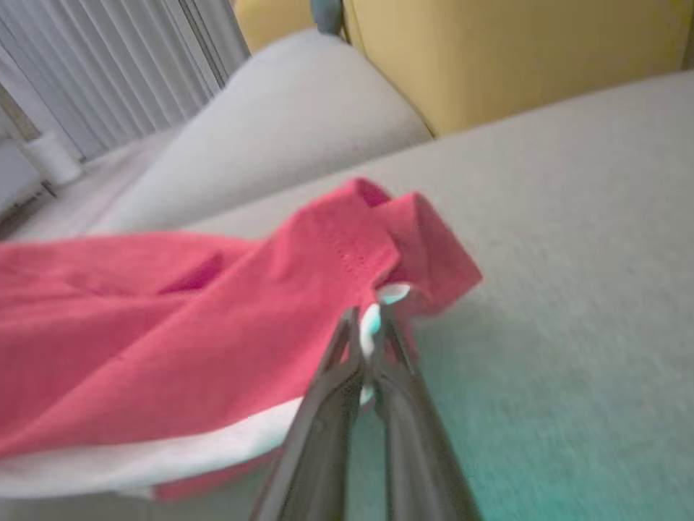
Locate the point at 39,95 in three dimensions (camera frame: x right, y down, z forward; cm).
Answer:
(-271.3, -145.7, 327.3)

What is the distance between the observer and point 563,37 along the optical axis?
40.5 cm

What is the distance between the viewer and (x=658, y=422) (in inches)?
4.07

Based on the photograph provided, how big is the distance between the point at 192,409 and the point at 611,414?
0.14 metres

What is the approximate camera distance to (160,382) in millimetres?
114

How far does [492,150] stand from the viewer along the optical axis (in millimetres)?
280

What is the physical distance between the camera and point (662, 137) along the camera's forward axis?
0.22 metres

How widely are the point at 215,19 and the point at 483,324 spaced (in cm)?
375.5

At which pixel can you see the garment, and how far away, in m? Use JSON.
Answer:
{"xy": [139, 326], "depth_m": 0.133}

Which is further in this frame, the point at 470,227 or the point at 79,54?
the point at 79,54

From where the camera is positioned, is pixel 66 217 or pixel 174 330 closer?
pixel 174 330

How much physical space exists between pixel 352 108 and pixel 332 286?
1.789 feet

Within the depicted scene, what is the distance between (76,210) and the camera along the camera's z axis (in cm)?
221.8

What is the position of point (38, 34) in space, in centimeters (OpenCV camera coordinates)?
(-252.6, -185.3, 303.8)

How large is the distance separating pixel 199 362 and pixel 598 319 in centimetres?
15.1

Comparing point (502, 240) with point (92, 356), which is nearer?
point (92, 356)

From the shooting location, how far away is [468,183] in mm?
247

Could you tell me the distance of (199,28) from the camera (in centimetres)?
312.9
